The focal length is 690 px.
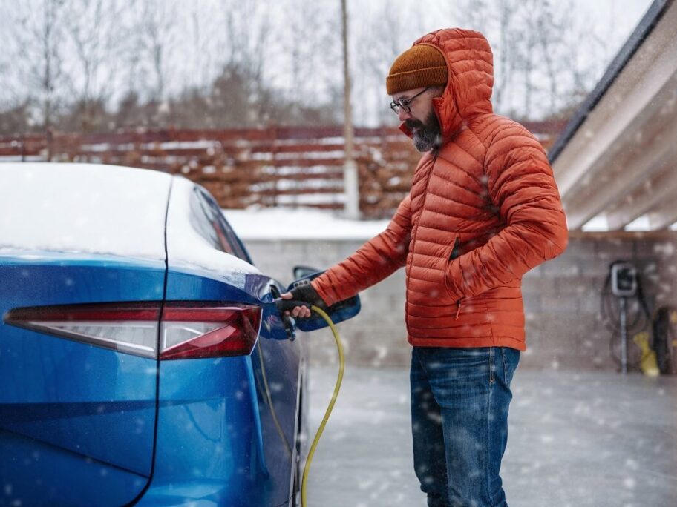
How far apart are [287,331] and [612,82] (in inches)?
147

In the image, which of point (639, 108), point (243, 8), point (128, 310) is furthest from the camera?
point (243, 8)

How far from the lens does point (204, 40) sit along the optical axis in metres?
19.6

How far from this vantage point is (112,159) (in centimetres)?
1386

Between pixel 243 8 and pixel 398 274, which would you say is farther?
pixel 243 8

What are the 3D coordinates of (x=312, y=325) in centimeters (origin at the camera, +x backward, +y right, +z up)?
(-222, -8, -23)

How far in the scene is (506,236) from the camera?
1.74m

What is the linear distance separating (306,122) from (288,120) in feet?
1.77

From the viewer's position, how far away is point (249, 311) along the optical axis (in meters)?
1.54

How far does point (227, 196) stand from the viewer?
13324 millimetres

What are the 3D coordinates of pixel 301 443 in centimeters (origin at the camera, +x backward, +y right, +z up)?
(-309, -16, -85)

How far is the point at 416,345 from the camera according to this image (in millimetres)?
2035

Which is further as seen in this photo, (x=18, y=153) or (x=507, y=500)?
(x=18, y=153)

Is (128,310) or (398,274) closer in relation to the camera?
(128,310)

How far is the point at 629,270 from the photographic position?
7.45 meters

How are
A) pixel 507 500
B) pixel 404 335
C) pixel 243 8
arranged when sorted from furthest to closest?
pixel 243 8 > pixel 404 335 > pixel 507 500

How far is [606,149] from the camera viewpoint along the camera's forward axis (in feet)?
18.6

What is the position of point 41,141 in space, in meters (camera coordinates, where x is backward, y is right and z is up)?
(-13.90, -5.99, 2.25)

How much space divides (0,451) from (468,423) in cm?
115

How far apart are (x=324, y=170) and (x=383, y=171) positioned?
1250 mm

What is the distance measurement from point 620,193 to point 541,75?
881 centimetres

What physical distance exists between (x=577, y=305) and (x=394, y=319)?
6.67 feet

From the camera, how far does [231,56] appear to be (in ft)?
66.0
